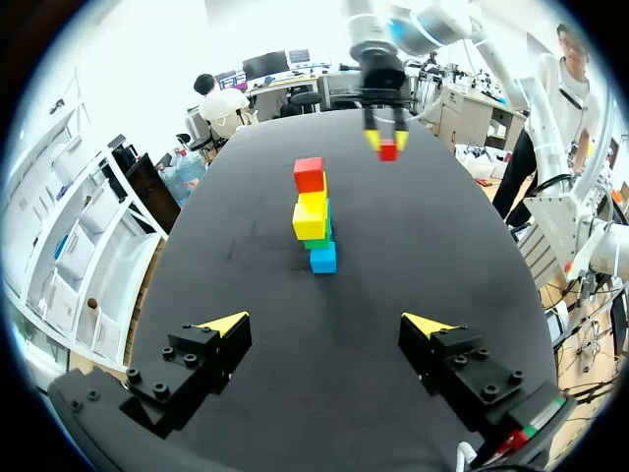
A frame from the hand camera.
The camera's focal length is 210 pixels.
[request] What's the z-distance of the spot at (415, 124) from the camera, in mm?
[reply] about 565 mm
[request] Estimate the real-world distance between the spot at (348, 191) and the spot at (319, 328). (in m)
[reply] about 0.246 m
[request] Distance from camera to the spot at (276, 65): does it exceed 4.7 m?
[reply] no
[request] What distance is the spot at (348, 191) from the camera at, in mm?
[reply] about 370 mm
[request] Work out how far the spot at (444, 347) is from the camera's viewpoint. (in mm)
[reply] about 61 mm
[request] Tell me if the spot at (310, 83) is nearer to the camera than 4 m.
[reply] yes
